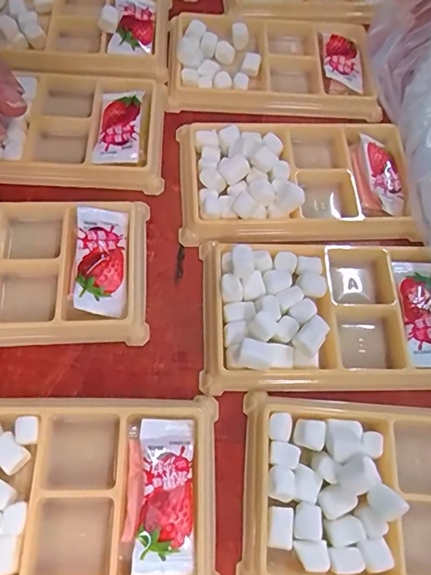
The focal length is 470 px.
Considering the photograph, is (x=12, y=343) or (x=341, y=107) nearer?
(x=12, y=343)

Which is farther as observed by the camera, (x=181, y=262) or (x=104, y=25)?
(x=104, y=25)

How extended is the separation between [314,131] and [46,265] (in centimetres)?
17.5

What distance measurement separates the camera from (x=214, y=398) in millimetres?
223

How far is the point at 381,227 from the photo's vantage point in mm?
259

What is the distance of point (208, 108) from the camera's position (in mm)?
286

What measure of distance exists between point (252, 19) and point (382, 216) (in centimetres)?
17.0

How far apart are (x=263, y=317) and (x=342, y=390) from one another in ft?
0.174

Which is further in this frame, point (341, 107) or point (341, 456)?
point (341, 107)

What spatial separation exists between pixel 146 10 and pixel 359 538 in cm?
32.6

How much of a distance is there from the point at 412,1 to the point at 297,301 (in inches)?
8.89

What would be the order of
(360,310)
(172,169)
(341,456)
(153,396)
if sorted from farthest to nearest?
(172,169)
(360,310)
(153,396)
(341,456)

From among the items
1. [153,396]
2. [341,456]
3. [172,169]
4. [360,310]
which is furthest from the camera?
[172,169]

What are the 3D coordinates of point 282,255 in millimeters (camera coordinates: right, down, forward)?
(35, -17, 243)

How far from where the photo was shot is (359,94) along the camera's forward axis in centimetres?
29.1

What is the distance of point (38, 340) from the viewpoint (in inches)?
8.82

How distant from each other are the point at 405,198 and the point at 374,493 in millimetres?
158

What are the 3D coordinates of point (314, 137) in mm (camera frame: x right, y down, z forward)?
(61, -93, 285)

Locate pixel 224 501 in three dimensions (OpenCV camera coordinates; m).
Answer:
(0.004, 0.093, 0.207)

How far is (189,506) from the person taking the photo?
0.642 ft

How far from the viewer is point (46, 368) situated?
22.3 cm

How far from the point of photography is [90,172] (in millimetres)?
256

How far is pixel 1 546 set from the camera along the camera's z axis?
0.613 feet
